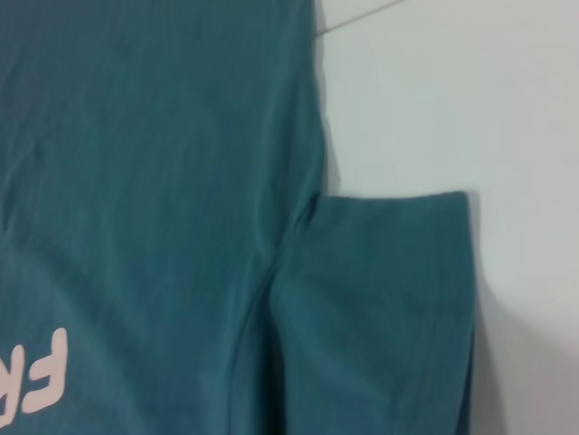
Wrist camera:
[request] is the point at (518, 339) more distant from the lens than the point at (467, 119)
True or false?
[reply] false
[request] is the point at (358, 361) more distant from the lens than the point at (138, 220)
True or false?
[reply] false
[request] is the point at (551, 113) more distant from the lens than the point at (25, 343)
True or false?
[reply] false
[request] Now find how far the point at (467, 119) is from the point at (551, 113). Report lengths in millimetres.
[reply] 39 mm
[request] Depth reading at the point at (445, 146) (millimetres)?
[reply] 313 mm
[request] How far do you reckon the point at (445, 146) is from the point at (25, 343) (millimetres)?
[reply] 286 mm
